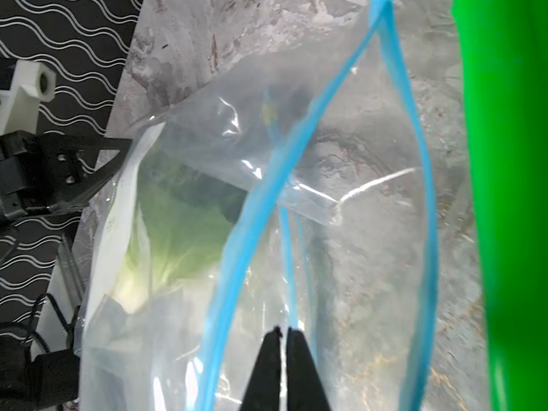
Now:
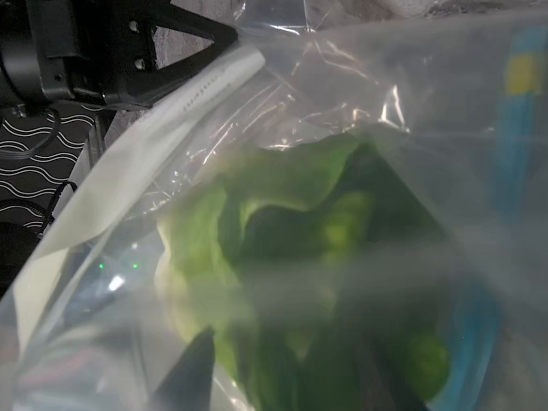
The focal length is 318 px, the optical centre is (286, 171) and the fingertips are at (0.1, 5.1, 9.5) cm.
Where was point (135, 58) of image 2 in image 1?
[66, 177]
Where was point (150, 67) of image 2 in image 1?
[78, 180]
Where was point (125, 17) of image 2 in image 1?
[55, 154]
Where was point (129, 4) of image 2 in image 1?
[56, 145]
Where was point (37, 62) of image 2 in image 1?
out of view
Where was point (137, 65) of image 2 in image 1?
[67, 181]
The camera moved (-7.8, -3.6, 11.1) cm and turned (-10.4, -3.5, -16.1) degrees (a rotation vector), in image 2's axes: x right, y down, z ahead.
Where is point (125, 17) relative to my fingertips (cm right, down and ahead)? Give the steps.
In image 1: (55, 154)
Lens distortion: small, but non-square pixels can throw off triangulation
Estimated depth ≈ 19.9 cm
Right of the camera ≈ -10.0 cm
Down from the camera ≈ -9.0 cm
From the fingertips = (right, down, depth) − fingertips = (-10.0, -9.0, 19.9) − (0.1, 5.1, 9.5) = (-10.1, -14.1, 10.4) cm
Would closing now pinch that exact spot? no
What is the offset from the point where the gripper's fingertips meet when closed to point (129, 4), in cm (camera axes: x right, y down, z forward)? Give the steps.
In image 1: (56, 145)
Lens distortion: small, but non-square pixels can throw off triangulation
Estimated depth ≈ 20.1 cm
Right of the camera ≈ -9.9 cm
Down from the camera ≈ -9.9 cm
From the fingertips = (right, down, depth) − fingertips = (-9.9, -9.9, 20.1) − (0.1, 5.1, 9.5) = (-10.0, -15.0, 10.6) cm
Would closing now pinch that exact spot? no
